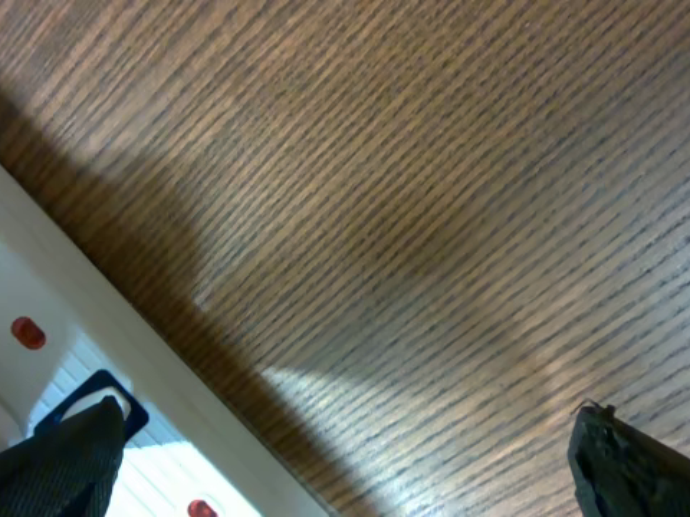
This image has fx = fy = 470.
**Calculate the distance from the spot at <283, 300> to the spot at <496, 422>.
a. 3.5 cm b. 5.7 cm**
b

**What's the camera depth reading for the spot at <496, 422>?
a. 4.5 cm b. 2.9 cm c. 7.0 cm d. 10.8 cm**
d

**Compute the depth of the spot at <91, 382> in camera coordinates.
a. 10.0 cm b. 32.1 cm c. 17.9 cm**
a

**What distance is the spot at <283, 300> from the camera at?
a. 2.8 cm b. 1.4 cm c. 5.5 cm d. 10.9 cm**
d

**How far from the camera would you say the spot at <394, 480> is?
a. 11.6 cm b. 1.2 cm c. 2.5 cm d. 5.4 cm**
a

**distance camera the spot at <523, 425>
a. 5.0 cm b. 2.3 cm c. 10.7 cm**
c

